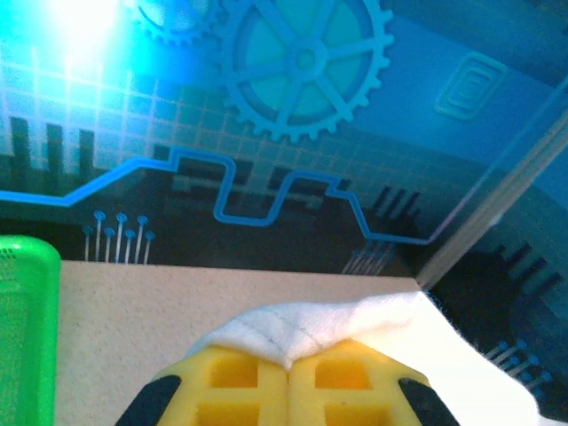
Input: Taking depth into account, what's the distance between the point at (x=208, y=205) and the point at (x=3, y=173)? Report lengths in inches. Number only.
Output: 12.8
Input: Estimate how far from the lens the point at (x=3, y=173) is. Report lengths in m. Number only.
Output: 0.530
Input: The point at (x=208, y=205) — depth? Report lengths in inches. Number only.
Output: 26.5
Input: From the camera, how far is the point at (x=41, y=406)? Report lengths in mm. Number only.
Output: 415
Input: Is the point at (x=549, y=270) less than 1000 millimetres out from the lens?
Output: yes
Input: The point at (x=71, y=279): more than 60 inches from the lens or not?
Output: no
